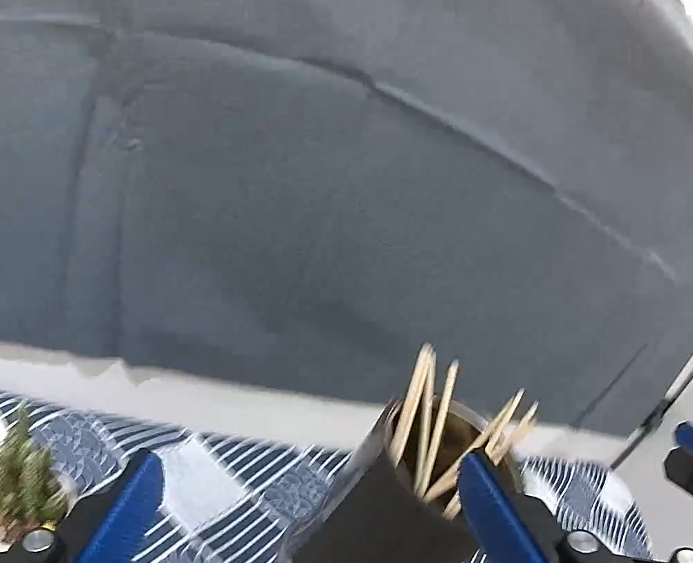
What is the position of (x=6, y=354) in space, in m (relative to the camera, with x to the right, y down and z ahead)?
(-0.348, 0.063, 0.330)

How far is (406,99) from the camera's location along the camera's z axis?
1.006ft

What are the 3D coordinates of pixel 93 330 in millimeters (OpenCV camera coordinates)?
(-235, 40, 345)

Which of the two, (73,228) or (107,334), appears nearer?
(73,228)

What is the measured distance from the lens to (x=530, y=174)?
362mm

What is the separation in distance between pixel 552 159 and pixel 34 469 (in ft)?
1.500

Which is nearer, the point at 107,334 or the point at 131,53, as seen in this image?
the point at 131,53

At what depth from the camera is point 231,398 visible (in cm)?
41.9

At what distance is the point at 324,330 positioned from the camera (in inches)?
15.84

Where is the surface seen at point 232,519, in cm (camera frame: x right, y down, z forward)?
(-8.8, 18.6, 28.9)

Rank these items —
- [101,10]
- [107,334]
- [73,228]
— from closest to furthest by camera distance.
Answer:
1. [101,10]
2. [73,228]
3. [107,334]

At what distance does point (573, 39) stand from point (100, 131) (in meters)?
0.401

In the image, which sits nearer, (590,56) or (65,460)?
(65,460)

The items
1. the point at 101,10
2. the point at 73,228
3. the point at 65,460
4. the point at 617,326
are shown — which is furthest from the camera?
the point at 617,326

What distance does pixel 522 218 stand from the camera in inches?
15.10

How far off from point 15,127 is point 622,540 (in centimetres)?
85.3

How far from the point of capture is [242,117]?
0.946 ft

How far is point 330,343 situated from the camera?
1.352 feet

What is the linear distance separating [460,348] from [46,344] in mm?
436

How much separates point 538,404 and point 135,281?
0.540m

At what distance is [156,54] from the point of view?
24.9cm

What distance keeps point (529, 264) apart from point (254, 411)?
0.330 m

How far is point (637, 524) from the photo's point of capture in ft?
1.564
